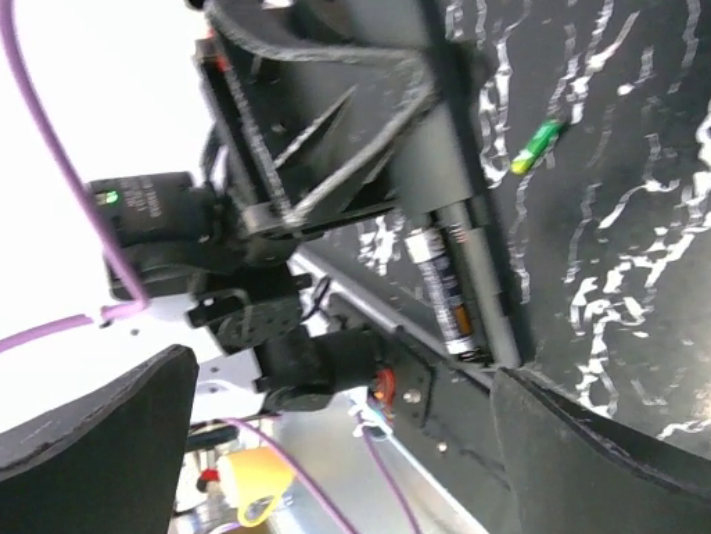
**I need to line up with the green-yellow battery. How far sideways, in centimeters? Format: JSON Positive means right.**
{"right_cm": 13.3}

**Still short of the green-yellow battery after the jaws advance 10 cm straight ahead? Format: JSON**
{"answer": true}

